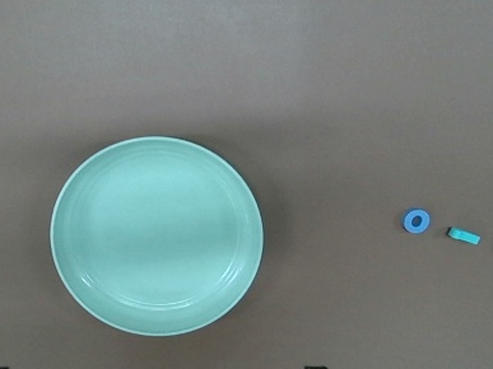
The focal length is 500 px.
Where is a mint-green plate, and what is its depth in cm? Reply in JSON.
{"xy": [156, 224], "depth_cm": 48.1}
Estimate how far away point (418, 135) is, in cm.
46.5
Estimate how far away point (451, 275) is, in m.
0.500
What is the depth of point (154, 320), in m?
0.492
